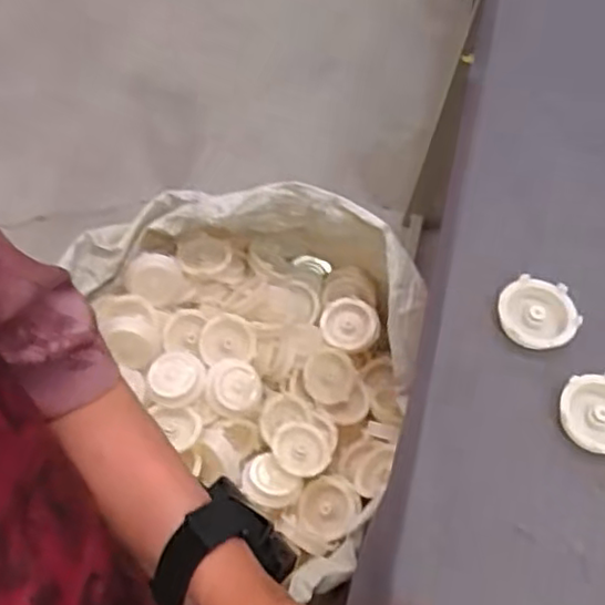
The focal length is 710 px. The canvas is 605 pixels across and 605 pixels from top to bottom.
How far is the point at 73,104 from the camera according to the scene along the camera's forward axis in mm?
1746

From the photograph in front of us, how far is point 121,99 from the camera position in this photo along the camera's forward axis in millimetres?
1695

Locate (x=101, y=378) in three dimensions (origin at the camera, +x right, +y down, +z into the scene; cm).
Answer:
(-11.6, 4.4, 40.6)

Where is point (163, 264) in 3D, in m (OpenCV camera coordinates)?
(-0.141, -0.039, 0.719)

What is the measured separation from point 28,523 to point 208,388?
0.41 metres

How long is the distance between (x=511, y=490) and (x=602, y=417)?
0.09 m

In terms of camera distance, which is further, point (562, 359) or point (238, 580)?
point (562, 359)

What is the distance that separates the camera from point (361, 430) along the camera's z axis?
2.431ft

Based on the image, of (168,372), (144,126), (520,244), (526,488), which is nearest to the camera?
(526,488)

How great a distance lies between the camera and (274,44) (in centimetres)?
196.8

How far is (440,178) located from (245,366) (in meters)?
0.80

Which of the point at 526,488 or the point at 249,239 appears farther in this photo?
the point at 249,239

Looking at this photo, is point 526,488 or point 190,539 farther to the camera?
point 526,488

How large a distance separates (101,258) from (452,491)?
0.42 m

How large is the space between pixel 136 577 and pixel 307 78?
1.65 meters

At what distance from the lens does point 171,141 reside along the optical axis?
165.3 cm

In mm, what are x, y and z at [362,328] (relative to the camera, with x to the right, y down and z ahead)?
(66, 29, 777)

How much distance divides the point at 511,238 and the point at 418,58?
1573 millimetres

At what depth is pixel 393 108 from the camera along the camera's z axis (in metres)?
2.00

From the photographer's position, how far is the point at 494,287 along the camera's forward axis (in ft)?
1.82

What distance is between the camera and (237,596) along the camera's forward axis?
1.126ft

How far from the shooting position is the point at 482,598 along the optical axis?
1.482 ft

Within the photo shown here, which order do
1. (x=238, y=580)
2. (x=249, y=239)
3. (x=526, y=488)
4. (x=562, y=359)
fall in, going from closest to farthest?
(x=238, y=580) < (x=526, y=488) < (x=562, y=359) < (x=249, y=239)
